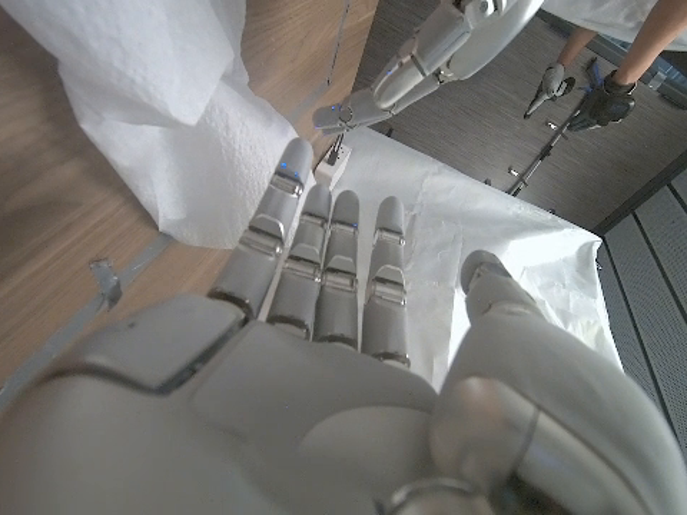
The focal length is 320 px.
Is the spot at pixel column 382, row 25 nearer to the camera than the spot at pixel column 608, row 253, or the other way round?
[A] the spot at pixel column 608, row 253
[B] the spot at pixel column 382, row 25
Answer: B
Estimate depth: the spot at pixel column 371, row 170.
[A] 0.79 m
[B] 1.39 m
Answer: A
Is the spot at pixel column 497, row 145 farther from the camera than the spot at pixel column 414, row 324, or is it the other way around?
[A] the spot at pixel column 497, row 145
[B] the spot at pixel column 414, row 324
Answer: A
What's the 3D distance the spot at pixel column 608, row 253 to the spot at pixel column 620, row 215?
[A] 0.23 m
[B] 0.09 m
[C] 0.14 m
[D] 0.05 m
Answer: A
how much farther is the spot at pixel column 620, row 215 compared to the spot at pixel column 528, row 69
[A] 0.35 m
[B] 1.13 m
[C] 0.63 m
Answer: A
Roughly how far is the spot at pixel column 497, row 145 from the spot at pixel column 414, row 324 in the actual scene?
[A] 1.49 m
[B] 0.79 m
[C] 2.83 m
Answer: A
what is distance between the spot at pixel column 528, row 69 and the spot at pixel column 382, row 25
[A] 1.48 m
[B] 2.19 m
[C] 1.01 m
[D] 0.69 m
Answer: D
